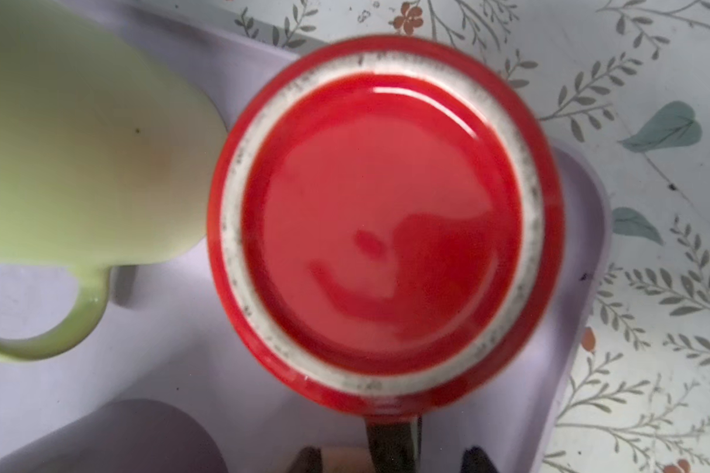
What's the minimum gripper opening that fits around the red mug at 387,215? 3.1 inches.
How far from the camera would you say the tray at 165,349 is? 7.0 inches.
